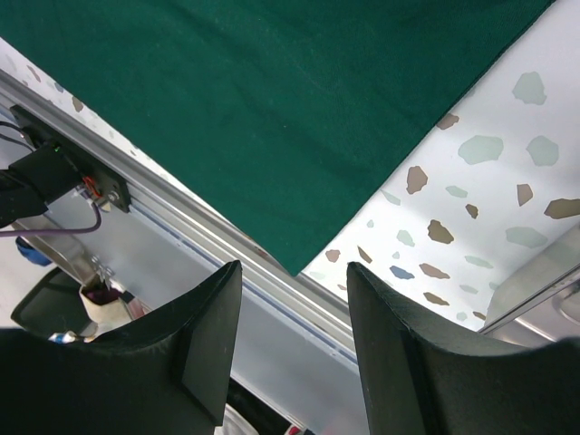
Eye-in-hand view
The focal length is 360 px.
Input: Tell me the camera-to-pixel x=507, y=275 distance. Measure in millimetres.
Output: approximately 217 millimeters
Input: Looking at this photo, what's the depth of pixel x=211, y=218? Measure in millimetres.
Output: approximately 388 millimeters
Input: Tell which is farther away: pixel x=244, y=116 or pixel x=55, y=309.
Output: pixel x=55, y=309
